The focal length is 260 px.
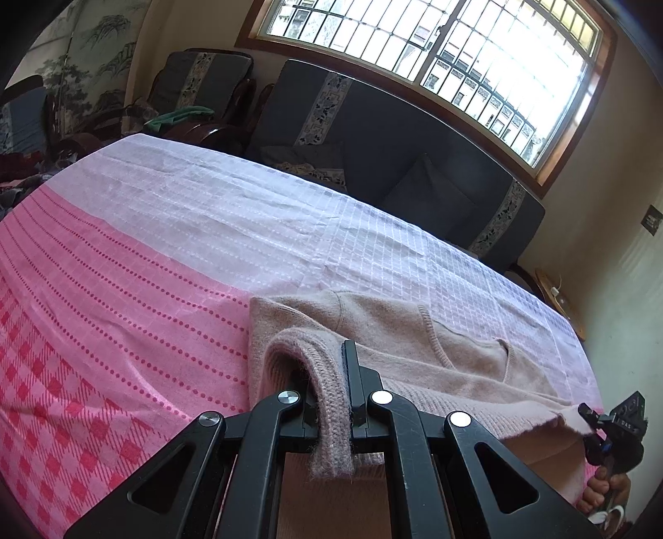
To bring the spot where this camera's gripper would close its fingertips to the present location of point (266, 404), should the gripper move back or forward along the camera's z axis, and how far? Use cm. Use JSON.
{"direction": "back", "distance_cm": 5.3}

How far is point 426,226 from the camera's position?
1067 millimetres

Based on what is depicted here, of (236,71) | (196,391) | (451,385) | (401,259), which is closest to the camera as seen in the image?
(196,391)

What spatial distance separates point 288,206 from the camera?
0.328m

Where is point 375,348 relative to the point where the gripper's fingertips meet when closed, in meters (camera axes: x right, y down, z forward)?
(0.037, 0.023, 0.083)

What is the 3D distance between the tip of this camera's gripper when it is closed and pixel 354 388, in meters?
0.045

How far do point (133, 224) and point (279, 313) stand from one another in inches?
7.60

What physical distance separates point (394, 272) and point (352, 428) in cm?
26.5

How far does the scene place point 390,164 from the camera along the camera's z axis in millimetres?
1048

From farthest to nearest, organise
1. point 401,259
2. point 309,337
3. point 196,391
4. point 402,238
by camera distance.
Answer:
point 402,238 > point 401,259 > point 196,391 > point 309,337

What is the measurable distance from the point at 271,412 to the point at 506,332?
402mm

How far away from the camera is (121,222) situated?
0.198 m

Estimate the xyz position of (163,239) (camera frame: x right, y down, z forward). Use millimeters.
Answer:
(-167, -41, 210)

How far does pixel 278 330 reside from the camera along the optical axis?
16.8cm

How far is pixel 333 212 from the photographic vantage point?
361mm

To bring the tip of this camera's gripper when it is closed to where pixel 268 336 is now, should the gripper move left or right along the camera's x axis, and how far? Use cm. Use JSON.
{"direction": "left", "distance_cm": 4.2}

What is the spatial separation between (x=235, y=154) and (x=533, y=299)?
126.1 cm

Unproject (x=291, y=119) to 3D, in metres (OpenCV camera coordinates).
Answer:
(-0.188, -0.737, 0.985)

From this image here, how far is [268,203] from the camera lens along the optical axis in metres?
0.317

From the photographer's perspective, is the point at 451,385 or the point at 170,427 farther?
the point at 451,385

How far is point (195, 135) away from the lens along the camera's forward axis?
2.192ft

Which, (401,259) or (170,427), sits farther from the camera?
(401,259)

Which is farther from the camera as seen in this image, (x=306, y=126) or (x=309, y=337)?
(x=306, y=126)

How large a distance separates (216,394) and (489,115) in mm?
1815

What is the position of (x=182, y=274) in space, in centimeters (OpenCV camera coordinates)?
(-13.1, -0.6, 19.5)

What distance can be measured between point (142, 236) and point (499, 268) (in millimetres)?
1554

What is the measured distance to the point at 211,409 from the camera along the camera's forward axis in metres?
0.136
